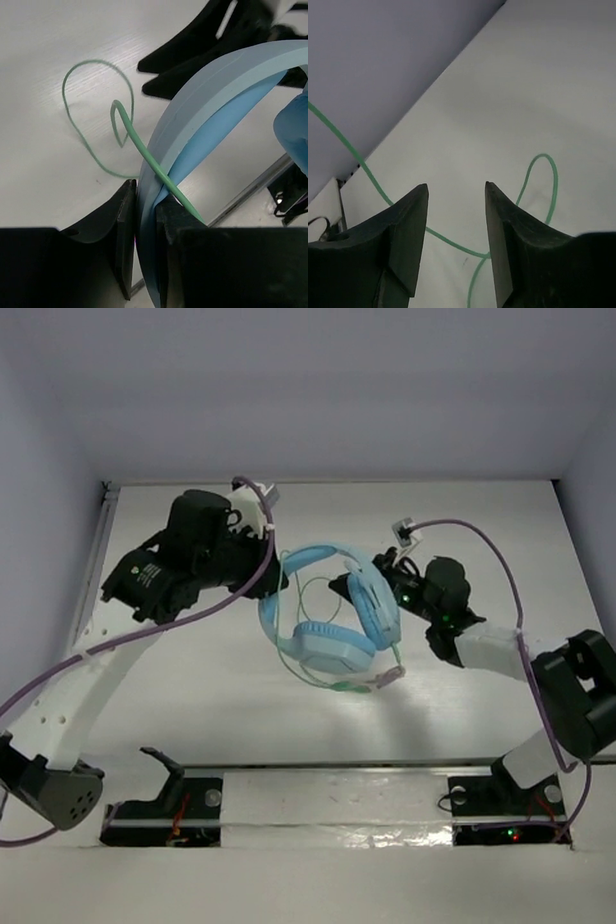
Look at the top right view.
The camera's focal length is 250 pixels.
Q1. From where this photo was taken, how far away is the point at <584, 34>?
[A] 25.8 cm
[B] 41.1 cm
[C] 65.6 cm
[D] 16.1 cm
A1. [B]

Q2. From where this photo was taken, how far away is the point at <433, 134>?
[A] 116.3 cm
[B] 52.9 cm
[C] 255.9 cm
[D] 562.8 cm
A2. [B]

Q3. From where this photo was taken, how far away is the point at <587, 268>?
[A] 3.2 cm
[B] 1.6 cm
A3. [A]

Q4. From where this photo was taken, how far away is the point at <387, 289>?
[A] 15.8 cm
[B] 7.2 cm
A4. [B]

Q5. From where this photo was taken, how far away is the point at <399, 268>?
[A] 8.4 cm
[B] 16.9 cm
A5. [A]

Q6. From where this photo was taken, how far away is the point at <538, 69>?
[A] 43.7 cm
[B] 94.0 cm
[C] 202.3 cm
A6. [A]

